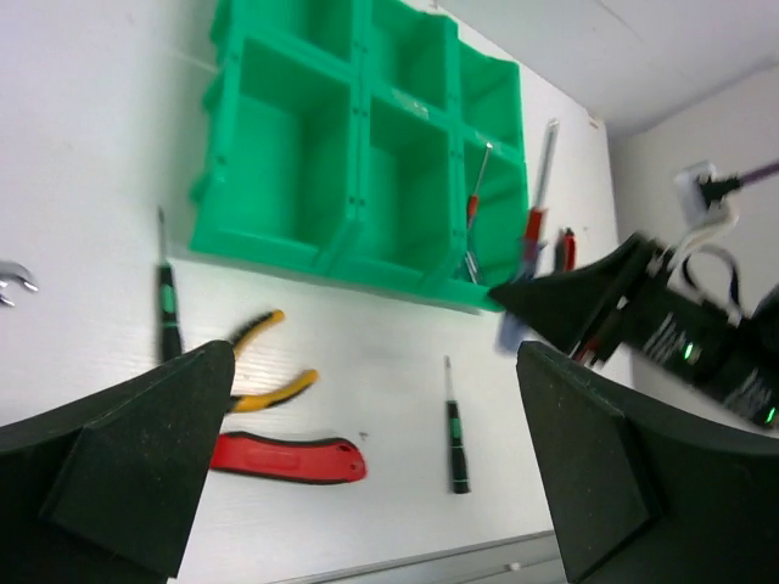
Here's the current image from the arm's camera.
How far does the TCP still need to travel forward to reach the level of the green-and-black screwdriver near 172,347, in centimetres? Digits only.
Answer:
11.6
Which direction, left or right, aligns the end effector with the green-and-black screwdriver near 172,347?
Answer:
left
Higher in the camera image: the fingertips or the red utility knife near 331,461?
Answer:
The fingertips.
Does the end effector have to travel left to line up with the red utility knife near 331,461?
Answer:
Yes.
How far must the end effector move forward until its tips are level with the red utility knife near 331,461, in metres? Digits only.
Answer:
0.067
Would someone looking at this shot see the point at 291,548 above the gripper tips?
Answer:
No.
